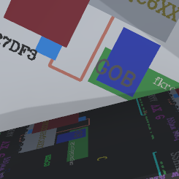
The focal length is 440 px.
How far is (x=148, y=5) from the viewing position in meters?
0.212

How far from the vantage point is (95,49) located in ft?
0.719

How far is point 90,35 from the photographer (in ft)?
0.712

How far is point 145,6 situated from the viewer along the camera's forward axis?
0.697 ft

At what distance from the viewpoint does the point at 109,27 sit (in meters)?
0.216

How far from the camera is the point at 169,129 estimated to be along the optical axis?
18.3 cm

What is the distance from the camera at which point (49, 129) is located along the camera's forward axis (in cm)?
21.7

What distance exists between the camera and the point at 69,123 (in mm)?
219
